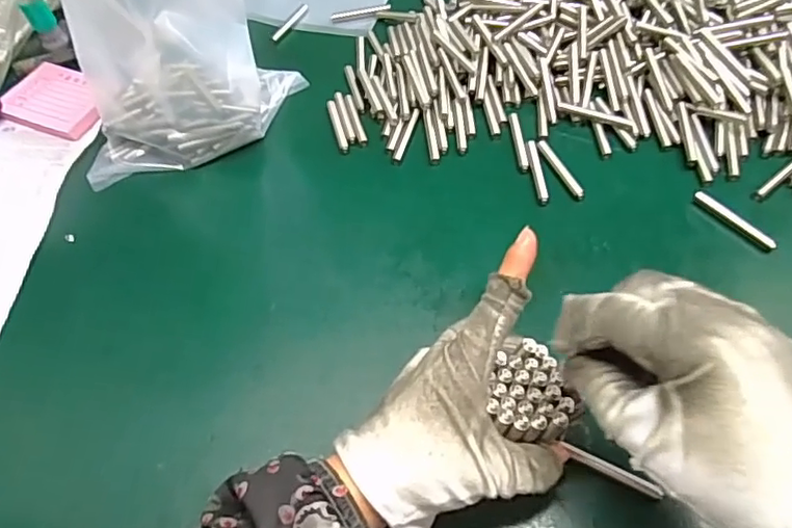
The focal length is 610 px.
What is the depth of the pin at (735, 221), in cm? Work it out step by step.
Endpoints: (694, 194), (774, 249)
True size ~ 6.6 cm
Size in the image = sqrt((774 - 694)**2 + (249 - 194)**2) = 97 px
Distance = focal length * true size / size in the image = 610 * 6.6 / 97 = 41.5 cm
